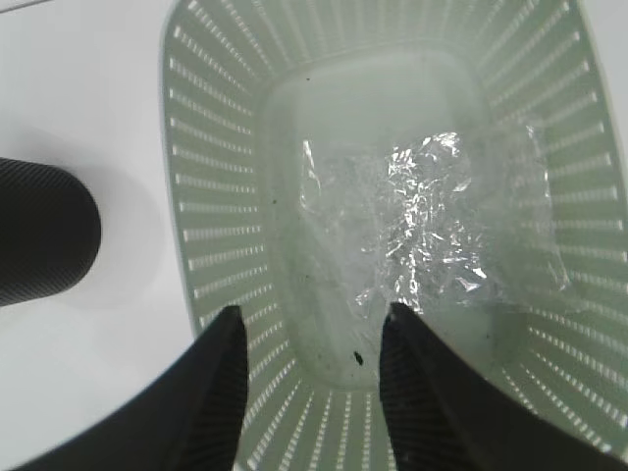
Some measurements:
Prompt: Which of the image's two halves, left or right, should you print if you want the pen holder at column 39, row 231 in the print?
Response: left

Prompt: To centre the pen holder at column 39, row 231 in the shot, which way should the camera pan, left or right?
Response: left

